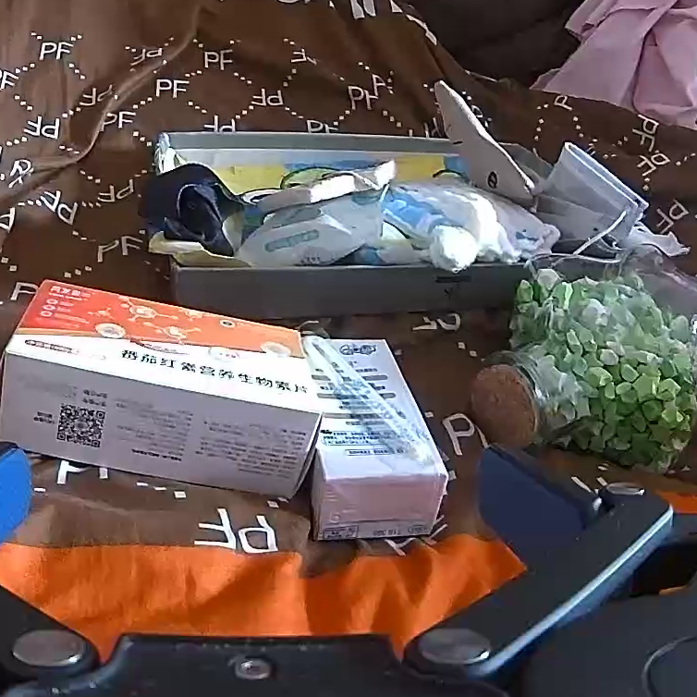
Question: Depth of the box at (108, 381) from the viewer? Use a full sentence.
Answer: The distance between the lens and the box at (108, 381) is 256 mm.

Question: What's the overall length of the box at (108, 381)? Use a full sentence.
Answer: Tip to tip, the box at (108, 381) measures about 126 mm.

